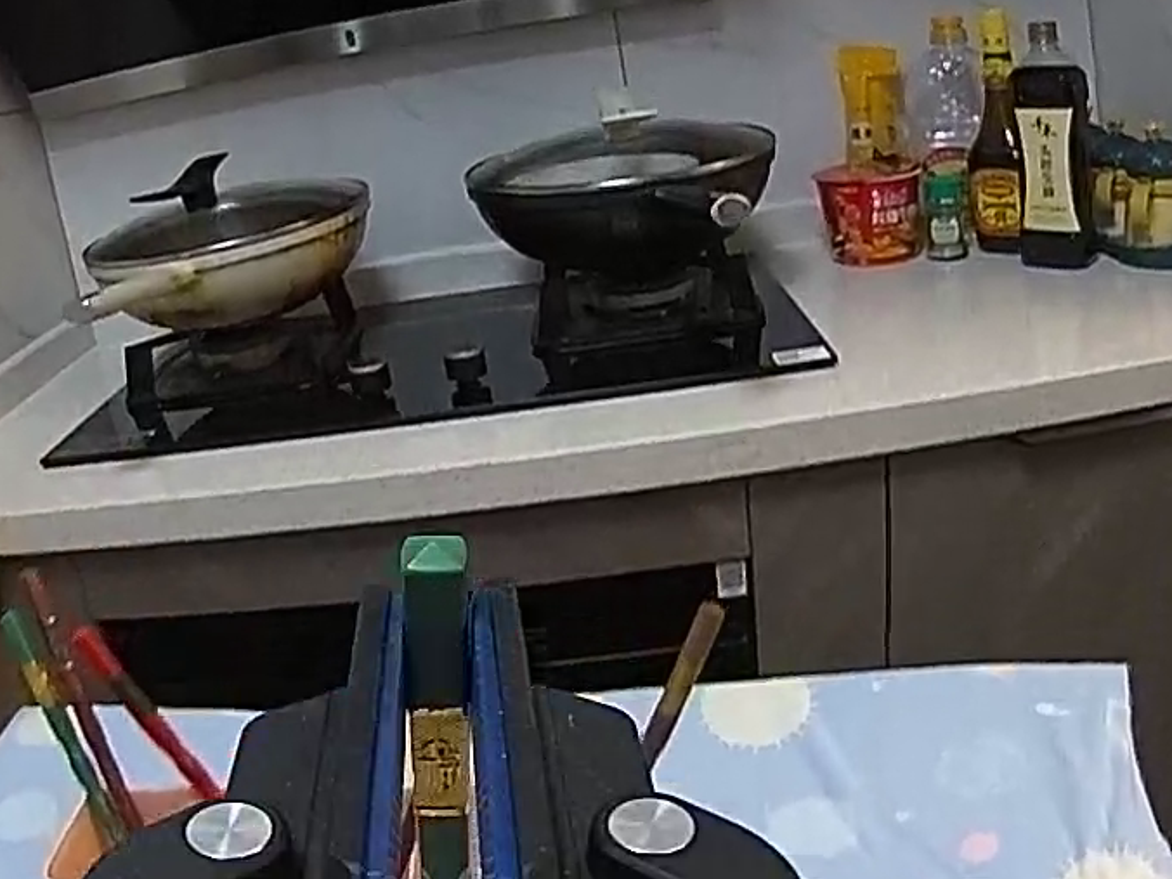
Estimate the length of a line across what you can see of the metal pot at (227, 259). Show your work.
Actual size ≈ 25.5 cm
Edges: (120, 228), (347, 268)
Size in pixels = √((347 − 120)² + (268 − 228)²) = 230 px
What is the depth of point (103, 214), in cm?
145.4
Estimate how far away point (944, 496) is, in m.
0.83
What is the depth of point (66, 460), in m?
1.01
